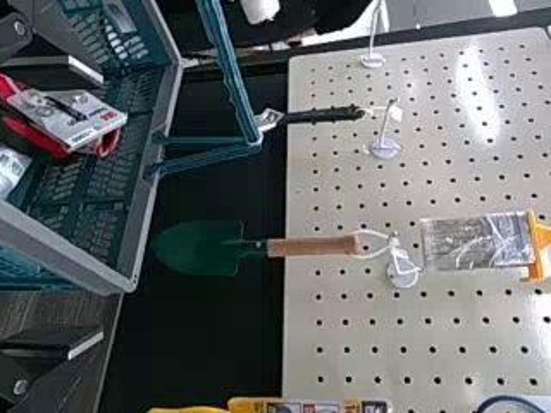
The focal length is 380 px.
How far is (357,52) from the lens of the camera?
620 millimetres

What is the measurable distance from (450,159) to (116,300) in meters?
0.499

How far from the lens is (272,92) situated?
25.50 inches

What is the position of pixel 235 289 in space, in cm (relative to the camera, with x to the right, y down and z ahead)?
(-5.4, 11.2, 50.0)

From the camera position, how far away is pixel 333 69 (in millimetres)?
610

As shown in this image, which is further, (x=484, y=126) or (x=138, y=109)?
(x=484, y=126)

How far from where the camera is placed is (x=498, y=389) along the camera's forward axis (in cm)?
36.0

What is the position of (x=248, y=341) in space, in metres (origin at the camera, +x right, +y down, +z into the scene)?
(-0.033, 0.168, 0.464)

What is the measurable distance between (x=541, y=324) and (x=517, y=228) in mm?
129

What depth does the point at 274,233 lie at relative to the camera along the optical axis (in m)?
0.517

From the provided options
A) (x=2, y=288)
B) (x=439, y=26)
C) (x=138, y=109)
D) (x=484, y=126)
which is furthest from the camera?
(x=439, y=26)

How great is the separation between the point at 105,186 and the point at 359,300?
306 mm

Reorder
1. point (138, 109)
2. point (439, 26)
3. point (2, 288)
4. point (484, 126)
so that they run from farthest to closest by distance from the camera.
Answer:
point (439, 26) > point (484, 126) > point (138, 109) > point (2, 288)

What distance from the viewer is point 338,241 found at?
361 mm

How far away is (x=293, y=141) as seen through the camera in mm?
552

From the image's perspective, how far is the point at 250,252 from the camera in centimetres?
38.1

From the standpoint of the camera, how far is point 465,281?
1.355 feet

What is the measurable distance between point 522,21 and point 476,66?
6.58 inches

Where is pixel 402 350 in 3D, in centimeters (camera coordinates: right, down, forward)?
(13.5, 15.3, 39.7)

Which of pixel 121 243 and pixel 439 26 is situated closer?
pixel 121 243

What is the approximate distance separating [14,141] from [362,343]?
404 mm

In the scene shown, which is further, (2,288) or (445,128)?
(445,128)

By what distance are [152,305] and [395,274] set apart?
1.064ft
